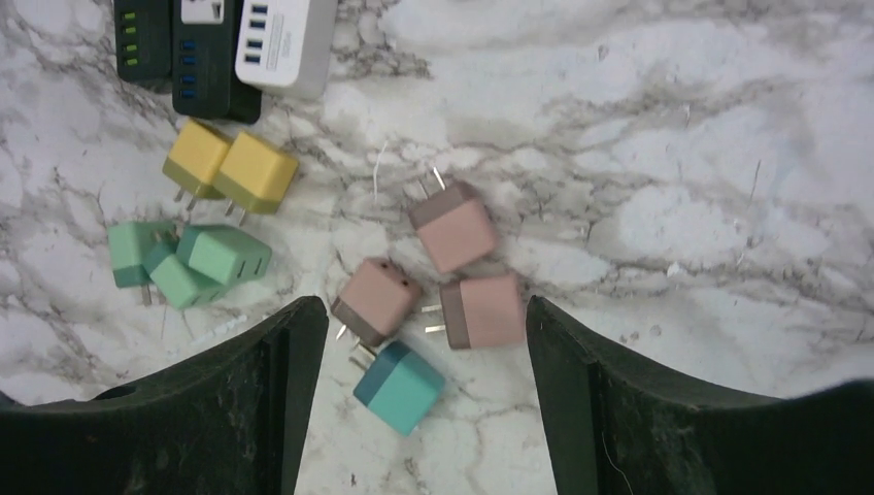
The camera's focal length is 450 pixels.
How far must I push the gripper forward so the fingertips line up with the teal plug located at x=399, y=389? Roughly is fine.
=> 3 cm
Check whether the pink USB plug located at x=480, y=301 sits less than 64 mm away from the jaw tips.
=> no
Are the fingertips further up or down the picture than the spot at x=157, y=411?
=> up
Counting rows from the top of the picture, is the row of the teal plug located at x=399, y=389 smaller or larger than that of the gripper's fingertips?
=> larger
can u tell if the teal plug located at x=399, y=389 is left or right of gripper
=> left
